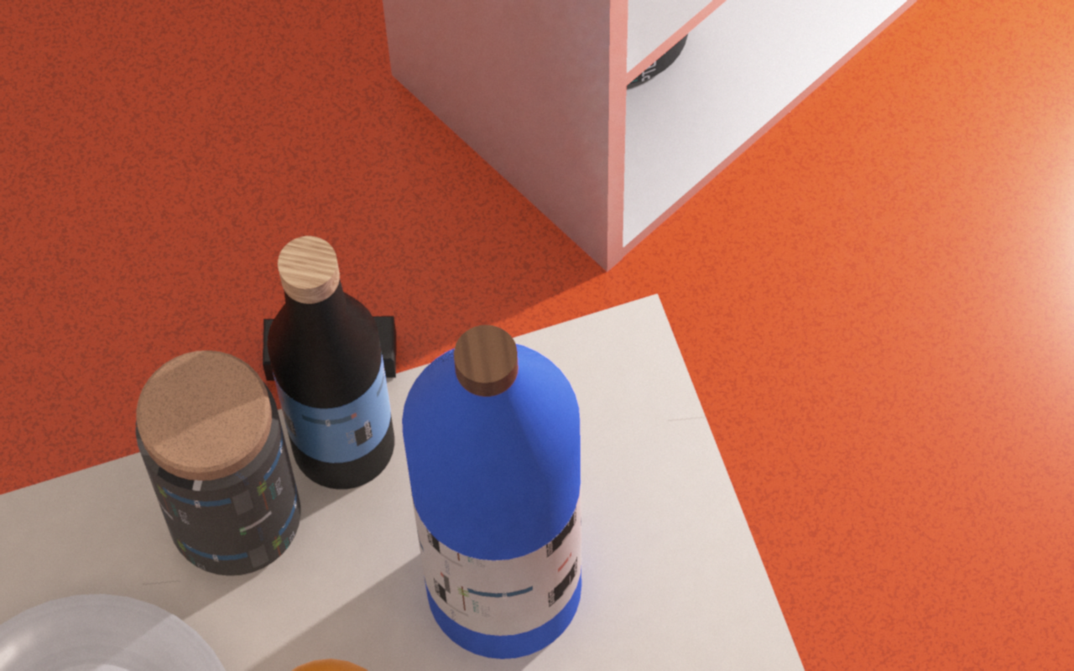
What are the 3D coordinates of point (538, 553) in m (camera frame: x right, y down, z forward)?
(0.001, 0.112, 1.457)

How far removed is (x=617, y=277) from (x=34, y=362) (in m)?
0.349

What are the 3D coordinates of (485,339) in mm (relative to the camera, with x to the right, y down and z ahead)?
(-24, 2, 1331)

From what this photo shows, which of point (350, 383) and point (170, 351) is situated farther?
point (170, 351)

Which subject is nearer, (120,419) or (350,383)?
(350,383)

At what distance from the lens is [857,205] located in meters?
1.709

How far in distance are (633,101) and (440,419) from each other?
0.421 m

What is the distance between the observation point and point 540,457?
1374 millimetres

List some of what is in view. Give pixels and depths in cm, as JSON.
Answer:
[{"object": "jar", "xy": [218, 462], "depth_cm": 147.8}]

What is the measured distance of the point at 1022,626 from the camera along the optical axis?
1593 mm

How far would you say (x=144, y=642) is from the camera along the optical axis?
158.6cm

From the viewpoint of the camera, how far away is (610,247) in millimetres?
1667

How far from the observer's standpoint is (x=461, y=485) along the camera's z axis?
137.6 centimetres

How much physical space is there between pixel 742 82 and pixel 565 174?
0.520 feet

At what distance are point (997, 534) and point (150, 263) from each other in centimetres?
52.5

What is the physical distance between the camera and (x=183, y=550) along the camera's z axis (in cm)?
160.0

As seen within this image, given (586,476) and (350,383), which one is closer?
(350,383)

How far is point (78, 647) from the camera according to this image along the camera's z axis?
1589 mm
